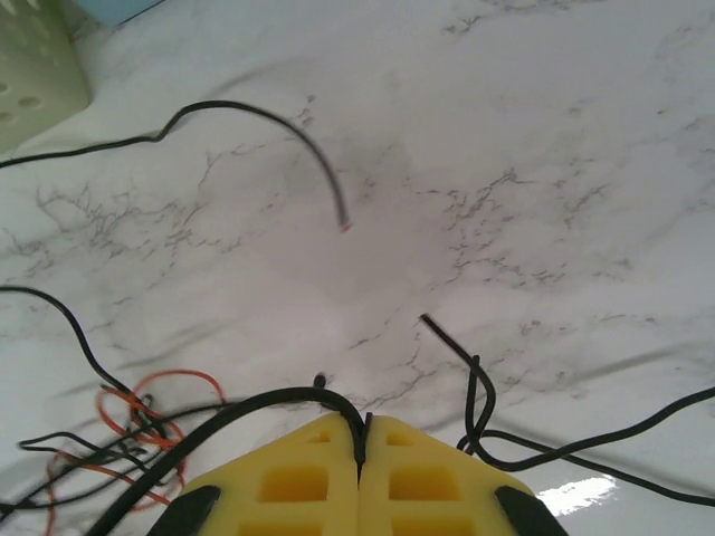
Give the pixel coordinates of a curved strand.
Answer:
[278,117]

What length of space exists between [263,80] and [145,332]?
12.7 centimetres

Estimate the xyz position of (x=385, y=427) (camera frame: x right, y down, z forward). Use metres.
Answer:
(0.005, 0.030, 0.083)

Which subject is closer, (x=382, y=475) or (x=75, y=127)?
(x=382, y=475)

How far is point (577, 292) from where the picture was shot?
172mm

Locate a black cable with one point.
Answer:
[223, 415]

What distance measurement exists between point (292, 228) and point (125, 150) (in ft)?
0.305

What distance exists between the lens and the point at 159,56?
0.209m

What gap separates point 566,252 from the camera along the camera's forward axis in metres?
0.174

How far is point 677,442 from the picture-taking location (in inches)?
6.43

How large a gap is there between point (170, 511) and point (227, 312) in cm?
14.3

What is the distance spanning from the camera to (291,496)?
0.240ft

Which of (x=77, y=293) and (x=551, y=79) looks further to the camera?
(x=77, y=293)

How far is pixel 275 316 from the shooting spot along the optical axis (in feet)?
0.633

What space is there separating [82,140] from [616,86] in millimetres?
241

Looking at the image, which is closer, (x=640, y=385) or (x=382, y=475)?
(x=382, y=475)

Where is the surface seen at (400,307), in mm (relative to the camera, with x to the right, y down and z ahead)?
(18, 15, 184)

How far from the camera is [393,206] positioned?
0.612 feet

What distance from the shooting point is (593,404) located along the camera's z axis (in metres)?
0.169
